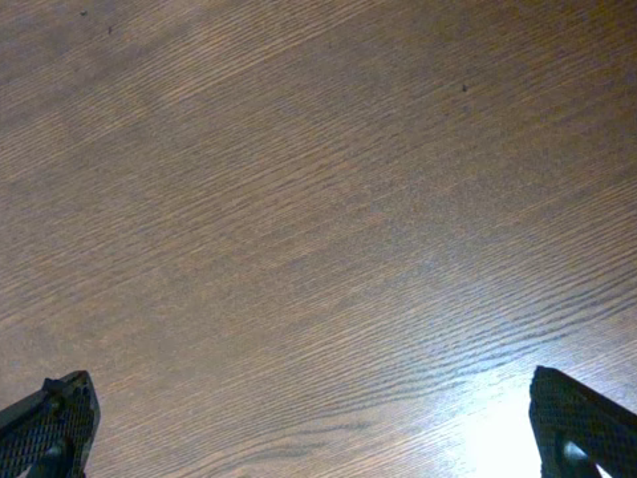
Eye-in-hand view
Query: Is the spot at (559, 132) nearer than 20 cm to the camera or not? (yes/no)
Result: No
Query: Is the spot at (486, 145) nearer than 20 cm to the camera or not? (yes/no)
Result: No
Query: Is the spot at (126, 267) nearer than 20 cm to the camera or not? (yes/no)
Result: No
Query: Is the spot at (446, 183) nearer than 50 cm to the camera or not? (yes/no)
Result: Yes
